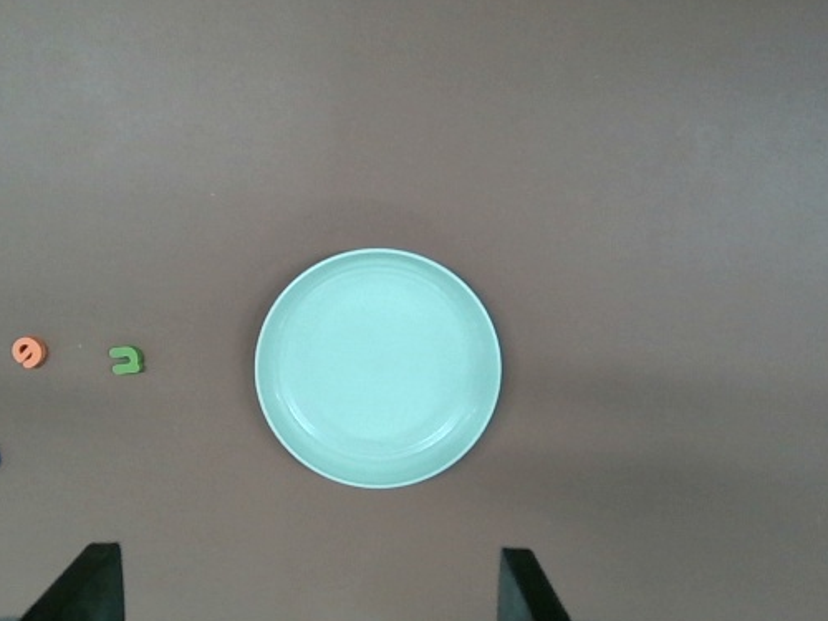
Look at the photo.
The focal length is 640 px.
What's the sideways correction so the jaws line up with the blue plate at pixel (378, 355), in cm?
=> Roughly 3.1 centimeters to the right for the blue plate at pixel (378, 355).
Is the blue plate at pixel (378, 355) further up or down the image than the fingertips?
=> The blue plate at pixel (378, 355) is further up in the image.
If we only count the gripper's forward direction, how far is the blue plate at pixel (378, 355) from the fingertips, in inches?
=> About 14.6 inches.
